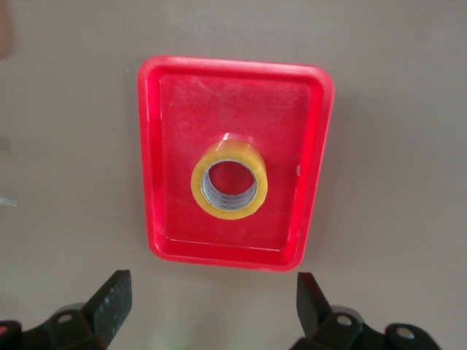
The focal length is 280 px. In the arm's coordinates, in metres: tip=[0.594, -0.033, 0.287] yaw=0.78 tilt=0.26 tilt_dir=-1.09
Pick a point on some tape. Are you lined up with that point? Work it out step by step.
Tape: pixel (230, 186)
Going straight down, the gripper lands at: (239, 156)
Offset right in the picture ≈ -0.019 m
Offset up in the picture ≈ -0.067 m
Picture right, in the arm's axes = (cos(yaw), sin(yaw)) = (cos(0.78), sin(0.78)) = (0.711, 0.703)
Picture up, in the arm's axes = (-sin(yaw), cos(yaw)) = (-0.703, 0.711)
Move = offset right × picture right + offset up × picture up = -0.019 × (0.711, 0.703) + (-0.067) × (-0.703, 0.711) = (0.034, -0.061) m
Target = tip + move = (0.594, -0.033) + (0.034, -0.061) = (0.628, -0.094) m
Distance to move = √(0.034² + (-0.061)²) = 0.070 m
Lined up (within 0.02 m)? 0.070 ≥ 0.02, so no
